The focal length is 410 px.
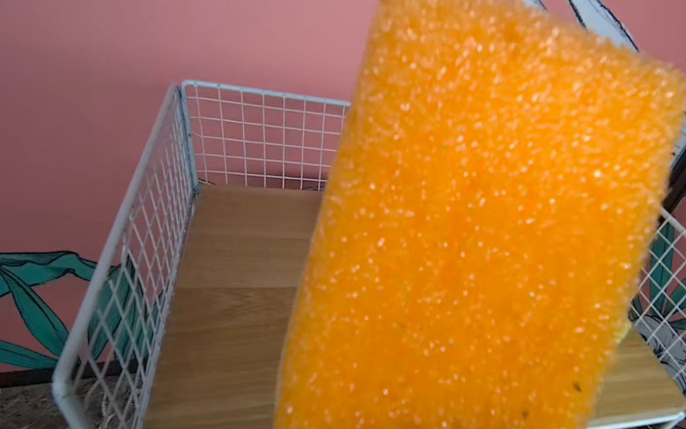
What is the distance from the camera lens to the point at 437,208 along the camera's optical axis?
0.071m

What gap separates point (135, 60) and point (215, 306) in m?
0.322

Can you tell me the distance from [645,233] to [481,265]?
31 millimetres

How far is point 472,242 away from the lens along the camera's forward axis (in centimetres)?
7.0

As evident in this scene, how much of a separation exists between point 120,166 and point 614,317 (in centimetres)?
54.4

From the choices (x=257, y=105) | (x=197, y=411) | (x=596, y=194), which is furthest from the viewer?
(x=257, y=105)

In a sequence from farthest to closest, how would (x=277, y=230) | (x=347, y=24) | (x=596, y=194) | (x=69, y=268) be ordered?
(x=69, y=268) → (x=347, y=24) → (x=277, y=230) → (x=596, y=194)

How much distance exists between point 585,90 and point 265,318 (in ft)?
0.658

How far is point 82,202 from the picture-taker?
0.539m

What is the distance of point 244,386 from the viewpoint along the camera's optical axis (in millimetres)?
203

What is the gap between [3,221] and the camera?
538 mm

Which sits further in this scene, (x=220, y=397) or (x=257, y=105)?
(x=257, y=105)

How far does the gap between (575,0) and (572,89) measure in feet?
1.738

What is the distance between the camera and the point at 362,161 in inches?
2.89

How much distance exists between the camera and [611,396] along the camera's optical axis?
0.210m

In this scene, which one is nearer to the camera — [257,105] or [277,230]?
[277,230]

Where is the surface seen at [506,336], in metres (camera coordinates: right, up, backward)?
(0.029, -0.020, -0.069)

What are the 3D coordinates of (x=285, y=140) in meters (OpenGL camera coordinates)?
(-0.065, 0.082, -0.534)

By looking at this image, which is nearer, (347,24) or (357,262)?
(357,262)

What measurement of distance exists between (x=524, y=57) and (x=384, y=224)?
0.036 m

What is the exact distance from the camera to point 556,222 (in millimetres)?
68

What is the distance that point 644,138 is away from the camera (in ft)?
0.216

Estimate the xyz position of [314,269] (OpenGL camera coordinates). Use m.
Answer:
(-0.005, -0.009, -0.074)
